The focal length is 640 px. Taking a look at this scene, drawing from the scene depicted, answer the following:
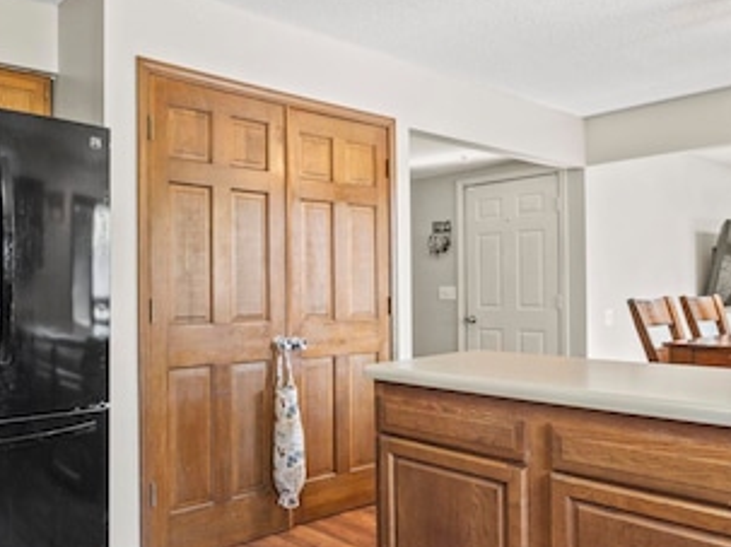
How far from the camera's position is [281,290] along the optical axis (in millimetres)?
3219

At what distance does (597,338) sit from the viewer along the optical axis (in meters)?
5.65

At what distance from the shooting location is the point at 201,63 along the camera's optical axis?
114 inches

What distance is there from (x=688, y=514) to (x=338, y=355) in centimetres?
207

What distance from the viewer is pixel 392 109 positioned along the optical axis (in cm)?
397

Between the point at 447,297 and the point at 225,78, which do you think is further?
the point at 447,297

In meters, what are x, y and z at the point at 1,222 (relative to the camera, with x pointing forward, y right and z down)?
(2.04, -1.29, -0.18)

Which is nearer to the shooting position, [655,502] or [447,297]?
[655,502]

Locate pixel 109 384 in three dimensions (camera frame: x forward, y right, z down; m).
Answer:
(2.42, -1.03, 0.45)

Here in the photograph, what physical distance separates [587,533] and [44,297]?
1837 mm

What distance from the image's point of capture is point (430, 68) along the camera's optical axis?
4.27 metres

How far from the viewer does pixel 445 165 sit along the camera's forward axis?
6.04 metres

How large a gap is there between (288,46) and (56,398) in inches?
83.9

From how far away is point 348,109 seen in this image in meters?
3.66

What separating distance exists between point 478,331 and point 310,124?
10.8ft

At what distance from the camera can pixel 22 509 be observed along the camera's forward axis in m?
2.07

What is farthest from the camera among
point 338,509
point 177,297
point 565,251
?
point 565,251

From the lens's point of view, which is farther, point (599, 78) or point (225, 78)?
point (599, 78)

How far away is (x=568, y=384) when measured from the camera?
1880 mm

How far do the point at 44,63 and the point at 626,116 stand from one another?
4359 mm

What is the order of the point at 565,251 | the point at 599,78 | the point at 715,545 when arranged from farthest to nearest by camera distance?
the point at 565,251 > the point at 599,78 > the point at 715,545

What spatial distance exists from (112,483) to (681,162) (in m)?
5.87

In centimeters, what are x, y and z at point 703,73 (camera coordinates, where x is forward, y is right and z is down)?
(479, 203, -127)
